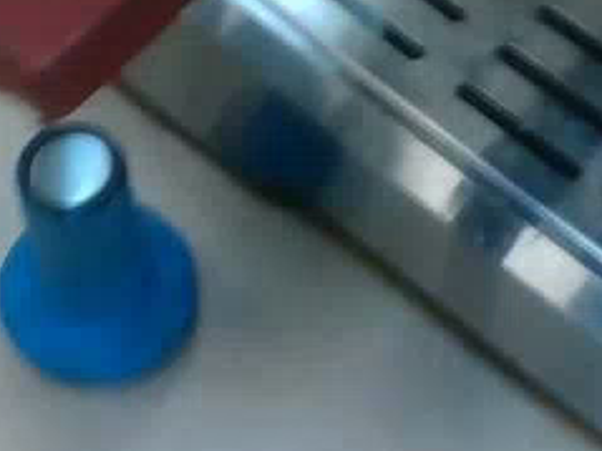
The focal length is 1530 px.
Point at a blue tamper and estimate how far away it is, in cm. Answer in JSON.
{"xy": [96, 283], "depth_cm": 36.5}
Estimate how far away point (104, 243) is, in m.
0.351
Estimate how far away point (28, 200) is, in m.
0.337
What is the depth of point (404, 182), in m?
0.361
